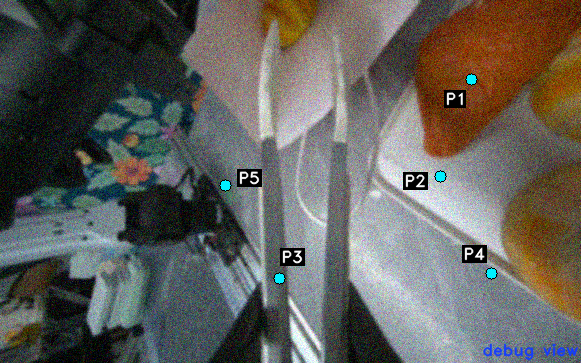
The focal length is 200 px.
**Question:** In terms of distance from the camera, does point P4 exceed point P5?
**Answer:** No.

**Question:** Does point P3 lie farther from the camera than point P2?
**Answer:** No.

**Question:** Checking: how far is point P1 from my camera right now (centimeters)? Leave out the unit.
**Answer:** 15.5

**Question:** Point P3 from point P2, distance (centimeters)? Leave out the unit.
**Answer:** 19.9

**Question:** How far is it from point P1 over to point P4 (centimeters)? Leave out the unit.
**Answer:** 15.7

